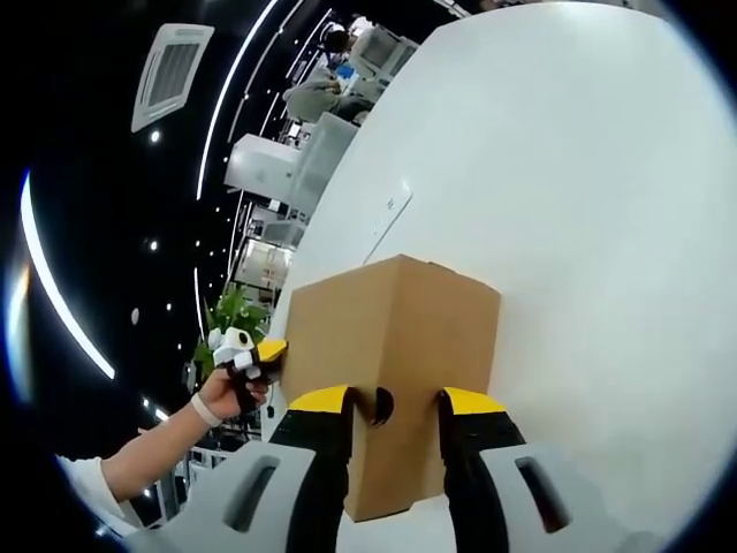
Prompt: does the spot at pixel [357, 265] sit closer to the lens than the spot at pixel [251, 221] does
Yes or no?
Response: yes

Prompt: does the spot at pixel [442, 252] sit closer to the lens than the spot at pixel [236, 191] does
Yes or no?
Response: yes

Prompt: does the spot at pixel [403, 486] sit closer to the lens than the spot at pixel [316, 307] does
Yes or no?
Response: yes

